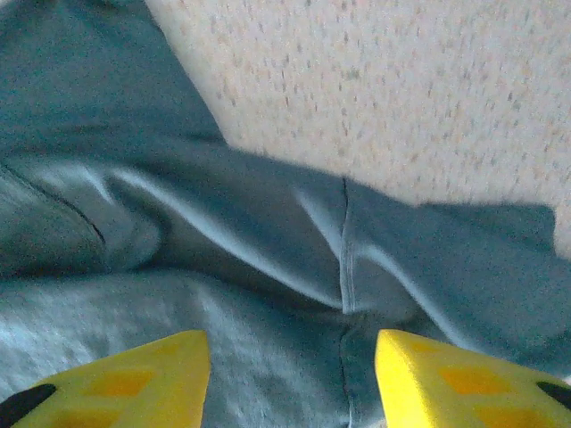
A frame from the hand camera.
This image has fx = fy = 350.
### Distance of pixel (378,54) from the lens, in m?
Approximately 0.197 m.

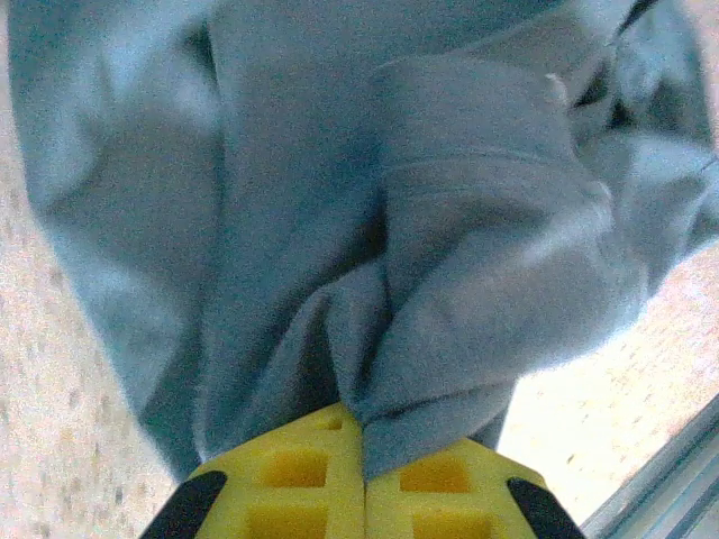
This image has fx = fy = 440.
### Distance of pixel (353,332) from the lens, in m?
Approximately 0.080 m.

